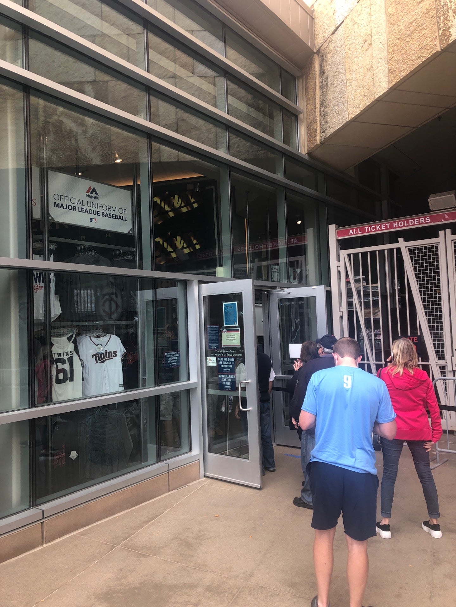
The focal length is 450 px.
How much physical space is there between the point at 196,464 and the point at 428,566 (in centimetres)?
285

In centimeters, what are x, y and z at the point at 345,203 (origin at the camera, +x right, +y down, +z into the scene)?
(251, -214, 963)

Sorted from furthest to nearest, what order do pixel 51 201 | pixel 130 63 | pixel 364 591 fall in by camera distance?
pixel 130 63, pixel 51 201, pixel 364 591

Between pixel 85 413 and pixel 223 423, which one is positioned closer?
pixel 85 413

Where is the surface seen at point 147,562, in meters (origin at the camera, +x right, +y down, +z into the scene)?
(-0.64, 2.07, 3.60)

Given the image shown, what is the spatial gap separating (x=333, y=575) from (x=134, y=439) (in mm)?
2541

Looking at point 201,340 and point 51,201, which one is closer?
point 51,201

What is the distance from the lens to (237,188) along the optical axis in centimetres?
684

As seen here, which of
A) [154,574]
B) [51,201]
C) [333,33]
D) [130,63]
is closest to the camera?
[154,574]

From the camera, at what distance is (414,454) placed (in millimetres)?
3967

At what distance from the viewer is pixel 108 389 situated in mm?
4836

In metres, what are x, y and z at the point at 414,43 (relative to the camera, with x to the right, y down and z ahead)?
(2.22, -3.09, 5.36)

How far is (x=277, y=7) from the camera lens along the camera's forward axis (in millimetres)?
6984

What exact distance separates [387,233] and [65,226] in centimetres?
864

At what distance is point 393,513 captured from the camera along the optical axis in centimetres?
441

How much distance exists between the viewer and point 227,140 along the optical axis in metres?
6.63

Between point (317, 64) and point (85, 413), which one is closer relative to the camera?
point (85, 413)

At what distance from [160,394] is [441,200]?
5.35m

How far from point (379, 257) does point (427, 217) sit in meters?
3.75

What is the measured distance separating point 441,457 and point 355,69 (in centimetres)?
566

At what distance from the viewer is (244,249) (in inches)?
267

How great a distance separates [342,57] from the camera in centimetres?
704

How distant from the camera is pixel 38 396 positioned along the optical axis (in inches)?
163
